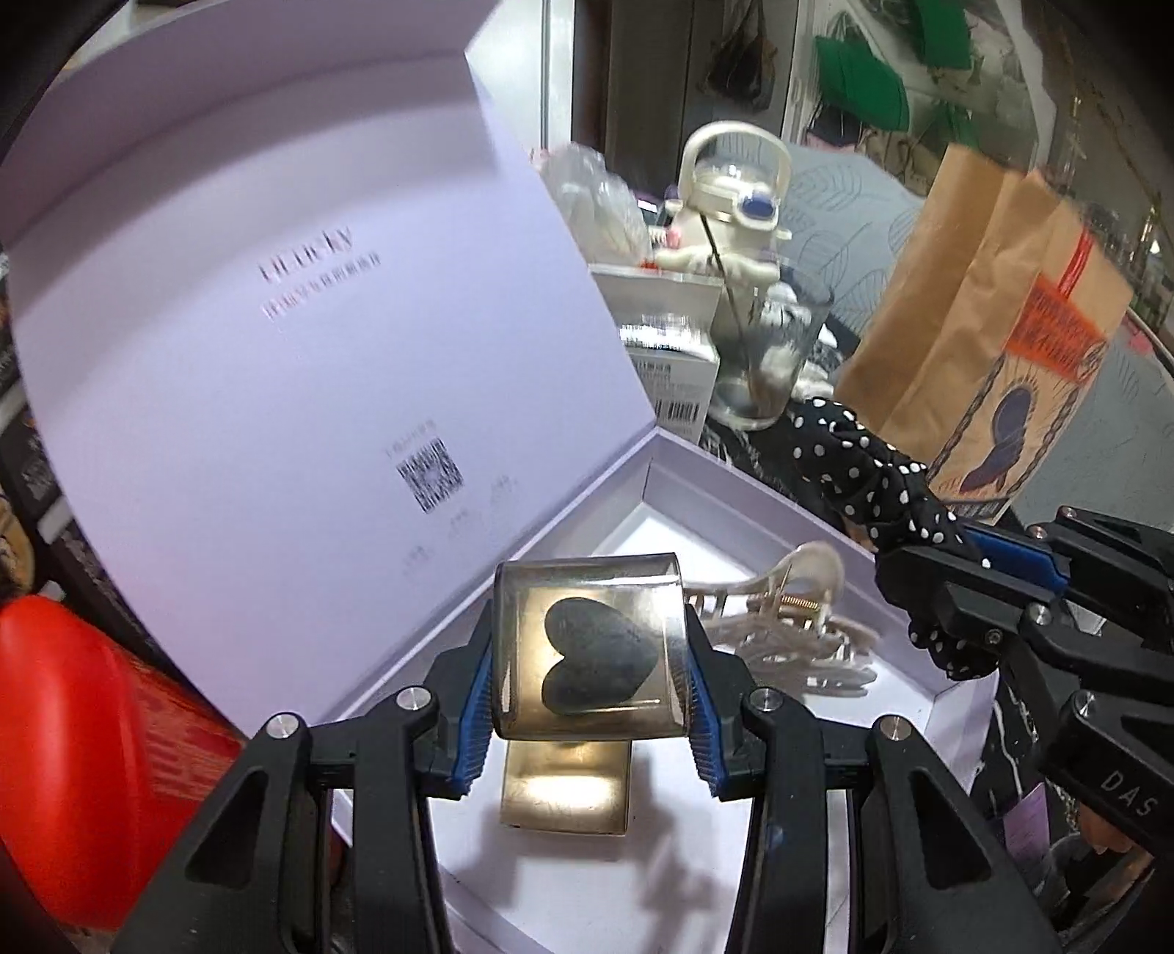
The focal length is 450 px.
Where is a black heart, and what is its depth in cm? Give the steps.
Position in the image: (587, 646)
Edge pixels: (559, 655), (658, 659)
Apparent size = sqrt((658 - 559)^2 + (659 - 655)^2) = 99 px
Physical size: about 2.1 cm
Distance = focal length * physical size / apparent size = 450 * 2.1 / 99 = 9.5 cm
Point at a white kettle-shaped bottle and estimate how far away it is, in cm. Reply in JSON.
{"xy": [734, 213], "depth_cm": 27.4}
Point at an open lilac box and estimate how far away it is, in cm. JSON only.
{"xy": [660, 456], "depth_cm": 22.8}
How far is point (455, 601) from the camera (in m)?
0.156
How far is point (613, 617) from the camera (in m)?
0.094
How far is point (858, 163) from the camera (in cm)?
42.6
